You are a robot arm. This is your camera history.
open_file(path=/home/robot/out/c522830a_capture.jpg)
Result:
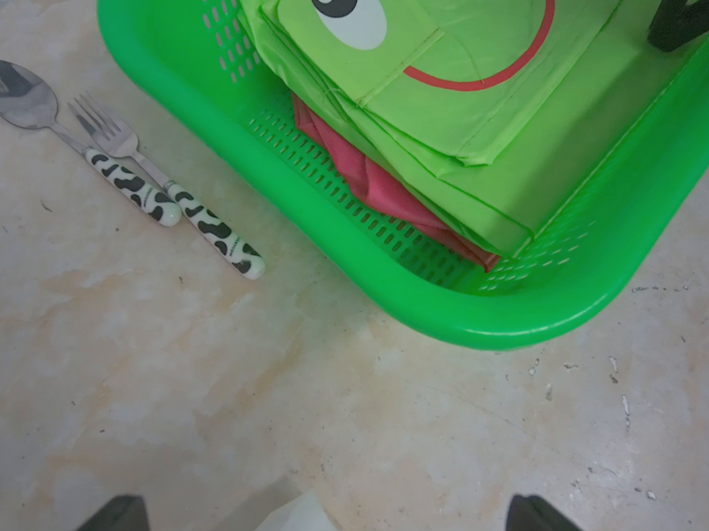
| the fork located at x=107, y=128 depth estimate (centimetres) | 25.3 |
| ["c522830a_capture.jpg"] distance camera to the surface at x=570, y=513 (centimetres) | 20.1 |
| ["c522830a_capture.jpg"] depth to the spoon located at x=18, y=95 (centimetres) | 24.6 |
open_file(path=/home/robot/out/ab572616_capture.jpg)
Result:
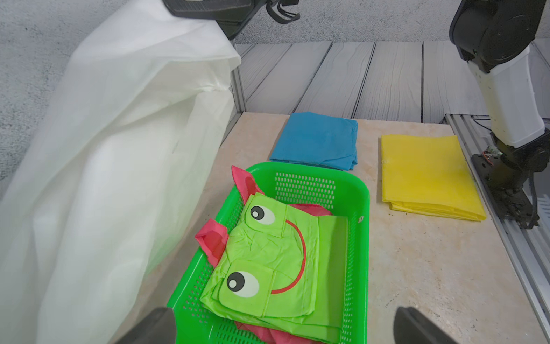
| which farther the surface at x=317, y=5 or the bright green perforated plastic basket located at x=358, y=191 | surface at x=317, y=5 |
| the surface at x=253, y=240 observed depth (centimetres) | 40.4 |
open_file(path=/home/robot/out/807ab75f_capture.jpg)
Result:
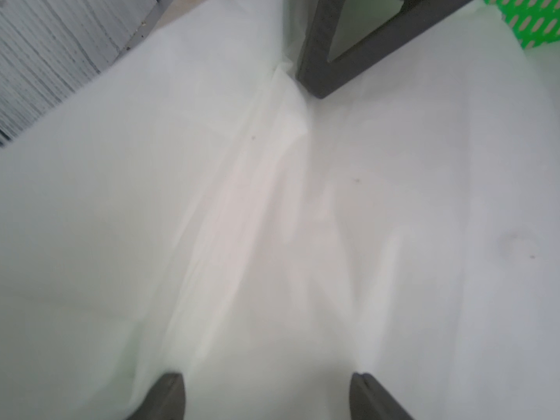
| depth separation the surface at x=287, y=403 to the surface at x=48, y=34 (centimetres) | 12.5 |
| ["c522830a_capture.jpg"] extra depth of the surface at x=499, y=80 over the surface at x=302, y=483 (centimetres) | 4.7 |
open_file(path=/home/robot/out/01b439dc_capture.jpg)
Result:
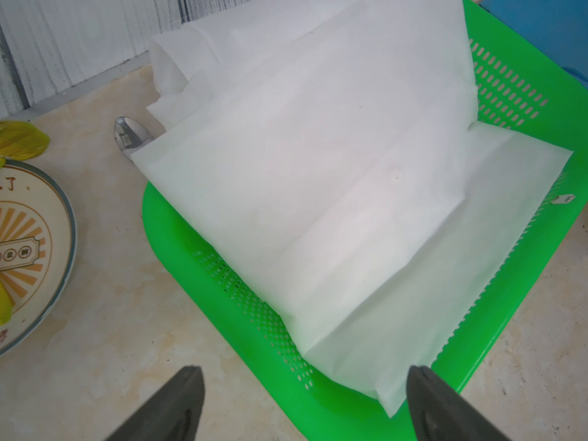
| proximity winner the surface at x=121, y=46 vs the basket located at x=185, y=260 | basket located at x=185, y=260 |
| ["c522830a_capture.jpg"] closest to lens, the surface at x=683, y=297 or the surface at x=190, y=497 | surface at x=190, y=497 |
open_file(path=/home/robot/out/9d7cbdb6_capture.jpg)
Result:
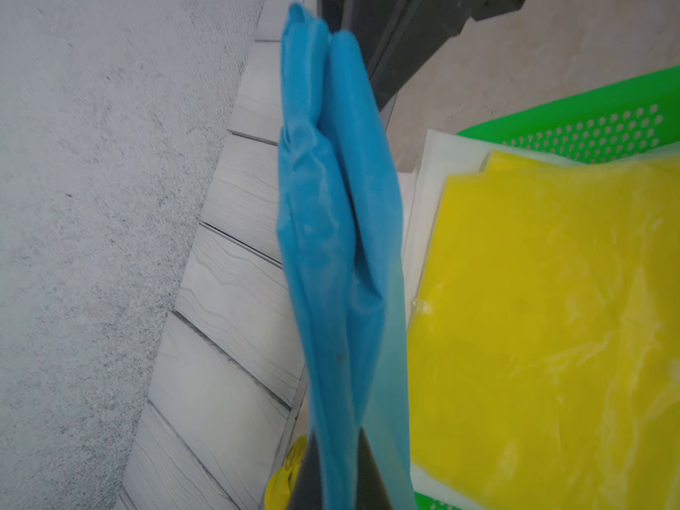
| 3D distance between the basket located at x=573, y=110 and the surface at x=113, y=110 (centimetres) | 45.0 |
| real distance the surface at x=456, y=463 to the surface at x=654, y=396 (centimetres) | 13.7 |
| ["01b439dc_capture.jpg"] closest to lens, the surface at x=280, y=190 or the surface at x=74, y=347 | surface at x=280, y=190 |
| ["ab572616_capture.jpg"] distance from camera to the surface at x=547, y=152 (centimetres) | 43.1 |
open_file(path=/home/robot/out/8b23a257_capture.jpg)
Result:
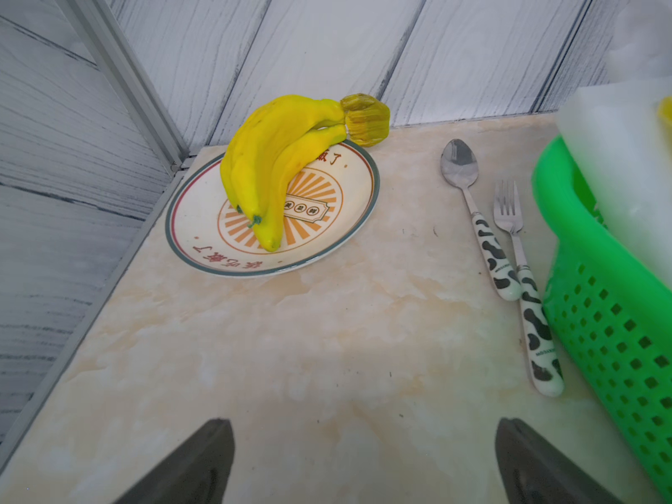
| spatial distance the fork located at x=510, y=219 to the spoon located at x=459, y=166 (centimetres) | 7.1 |
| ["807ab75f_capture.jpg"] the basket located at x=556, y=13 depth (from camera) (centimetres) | 19.2 |
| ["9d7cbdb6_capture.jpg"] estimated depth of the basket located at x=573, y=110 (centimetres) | 26.2 |
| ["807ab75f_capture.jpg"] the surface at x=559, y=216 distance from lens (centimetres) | 11.8 |
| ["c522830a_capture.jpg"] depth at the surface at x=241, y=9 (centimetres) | 22.2 |
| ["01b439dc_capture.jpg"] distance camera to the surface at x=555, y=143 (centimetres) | 25.3 |
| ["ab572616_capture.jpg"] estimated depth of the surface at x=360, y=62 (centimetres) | 74.6 |
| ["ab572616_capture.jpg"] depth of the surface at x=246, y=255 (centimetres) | 38.6 |
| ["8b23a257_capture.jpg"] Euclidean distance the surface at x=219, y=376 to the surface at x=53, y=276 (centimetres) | 21.2 |
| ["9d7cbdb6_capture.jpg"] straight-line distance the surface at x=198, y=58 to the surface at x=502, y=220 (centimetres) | 38.7 |
